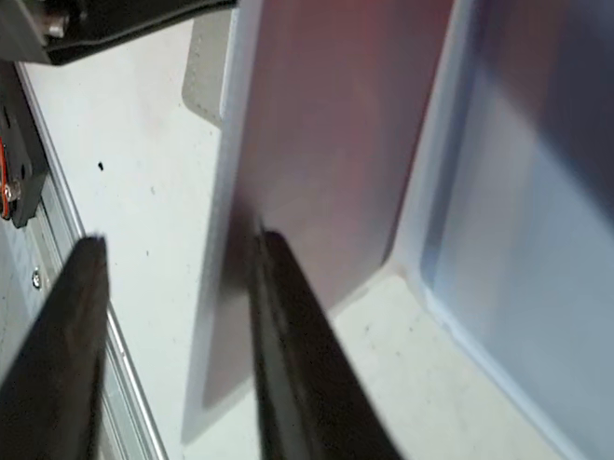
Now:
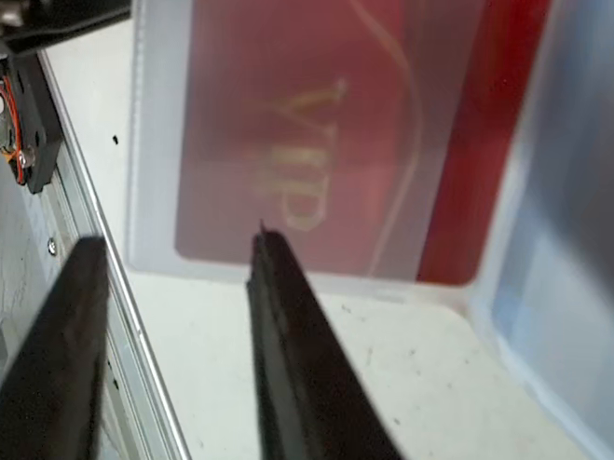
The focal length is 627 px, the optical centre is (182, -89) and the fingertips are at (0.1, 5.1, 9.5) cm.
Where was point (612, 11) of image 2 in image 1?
[492, 23]
